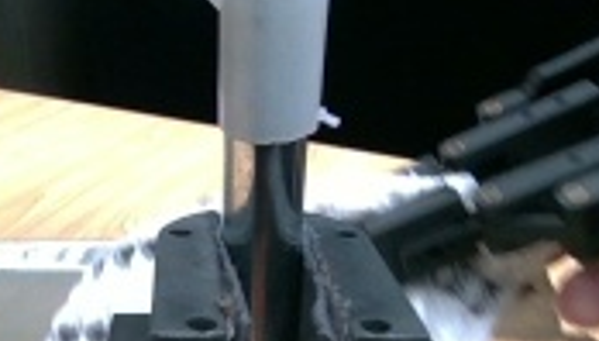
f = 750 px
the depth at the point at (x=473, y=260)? roughly 235 millimeters
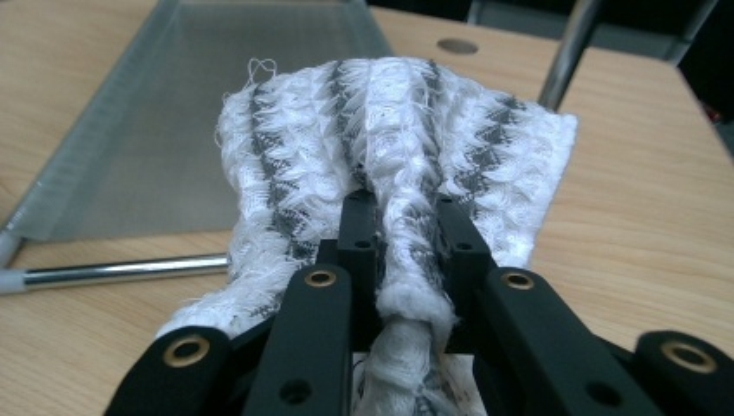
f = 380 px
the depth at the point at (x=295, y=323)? roughly 60 millimeters
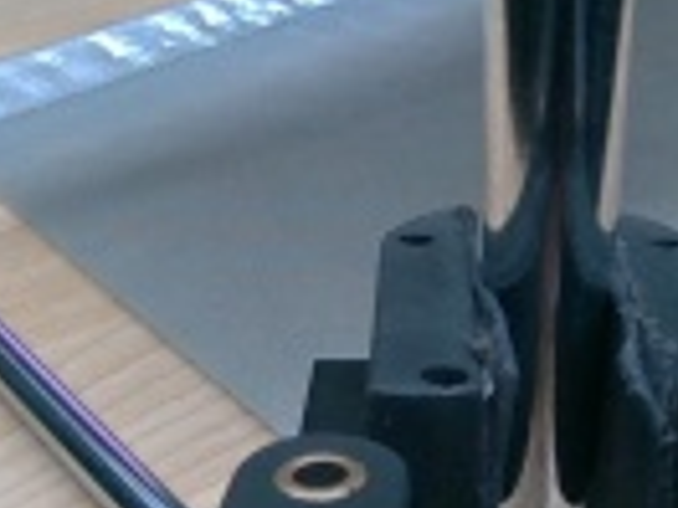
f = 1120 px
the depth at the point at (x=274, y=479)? roughly 71 millimeters
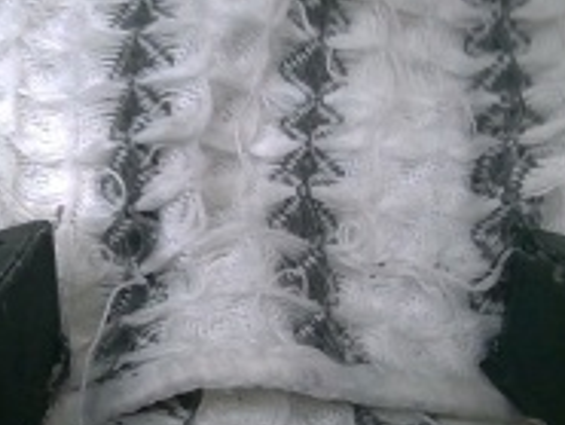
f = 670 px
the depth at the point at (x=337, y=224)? roughly 100 millimeters
